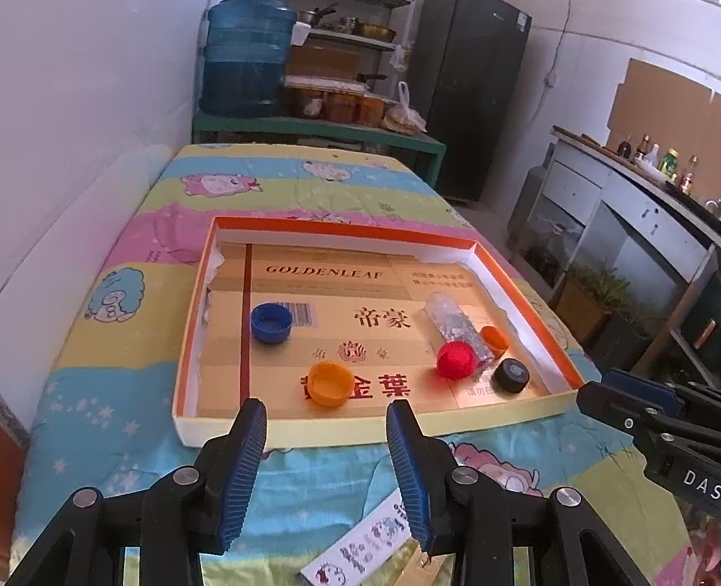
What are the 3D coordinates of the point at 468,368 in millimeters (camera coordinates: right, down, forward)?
(83, 56, 255)

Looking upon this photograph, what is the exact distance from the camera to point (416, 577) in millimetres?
128

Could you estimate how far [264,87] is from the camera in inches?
35.86

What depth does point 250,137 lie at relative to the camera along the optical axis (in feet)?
3.269

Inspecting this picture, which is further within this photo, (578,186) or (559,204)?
(559,204)

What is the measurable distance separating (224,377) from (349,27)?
2225 mm

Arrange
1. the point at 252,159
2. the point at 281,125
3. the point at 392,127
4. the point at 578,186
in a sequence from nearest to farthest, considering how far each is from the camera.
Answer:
the point at 252,159 < the point at 281,125 < the point at 392,127 < the point at 578,186

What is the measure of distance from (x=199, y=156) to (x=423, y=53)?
187.1 cm

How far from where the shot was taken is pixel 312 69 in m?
0.988

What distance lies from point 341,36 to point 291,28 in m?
1.082

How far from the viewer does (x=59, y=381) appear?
17.0 centimetres

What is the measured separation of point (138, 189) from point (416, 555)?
0.506 metres

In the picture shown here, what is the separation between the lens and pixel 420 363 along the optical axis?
0.878 feet

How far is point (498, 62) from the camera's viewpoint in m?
1.763

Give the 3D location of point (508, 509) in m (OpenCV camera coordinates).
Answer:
(0.034, 0.047, 0.063)

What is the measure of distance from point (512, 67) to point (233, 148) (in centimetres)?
207.0

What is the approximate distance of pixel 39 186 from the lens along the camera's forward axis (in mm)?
159

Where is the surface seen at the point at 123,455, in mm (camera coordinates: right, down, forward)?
(-132, 91, 151)

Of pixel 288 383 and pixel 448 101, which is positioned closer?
pixel 288 383

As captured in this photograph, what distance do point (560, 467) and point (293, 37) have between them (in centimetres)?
150.1

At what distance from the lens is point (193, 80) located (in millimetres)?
745

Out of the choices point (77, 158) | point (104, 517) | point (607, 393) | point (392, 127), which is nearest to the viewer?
point (104, 517)

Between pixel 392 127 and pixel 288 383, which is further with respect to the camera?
pixel 392 127
